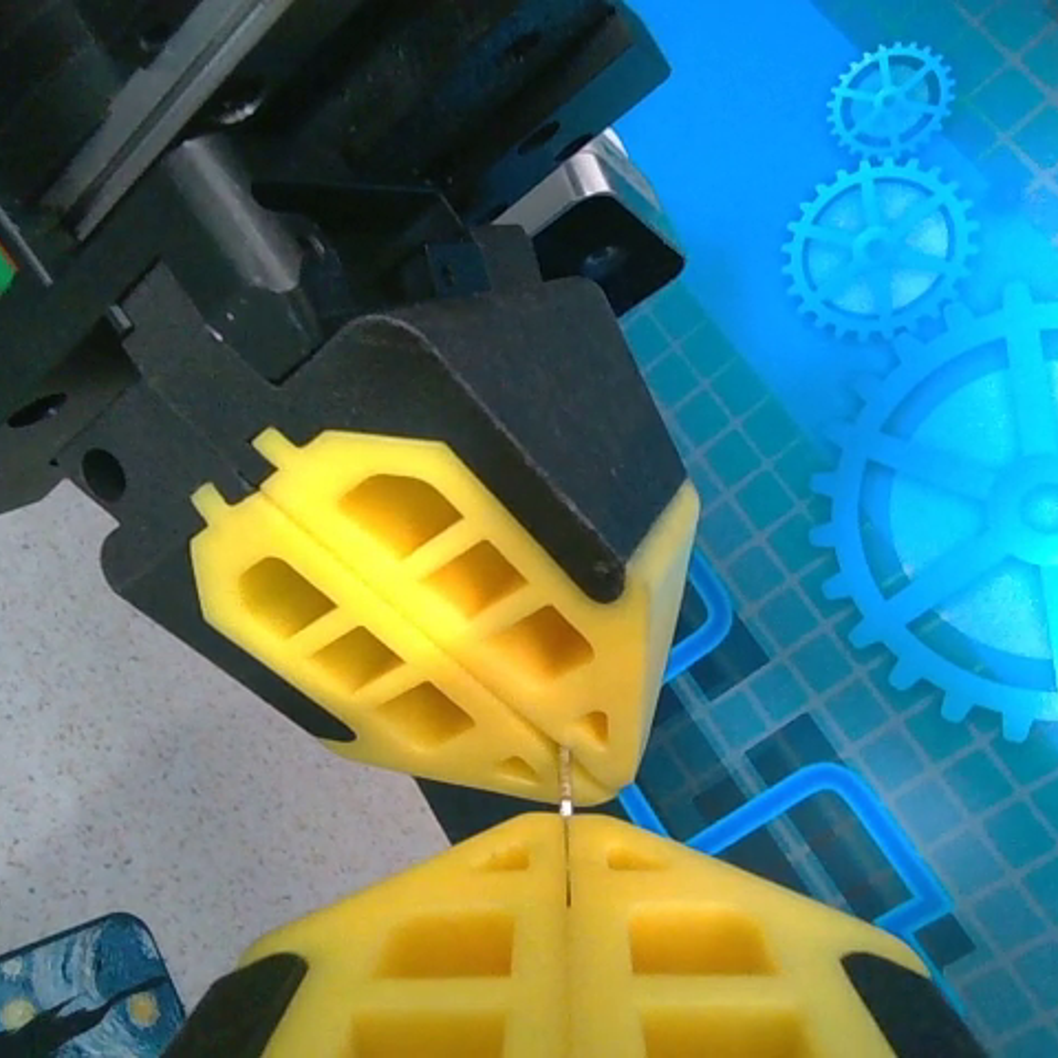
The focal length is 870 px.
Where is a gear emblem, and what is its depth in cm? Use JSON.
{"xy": [1041, 530], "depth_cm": 54.0}
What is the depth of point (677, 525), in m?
0.110
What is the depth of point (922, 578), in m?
0.566
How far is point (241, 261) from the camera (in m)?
0.076
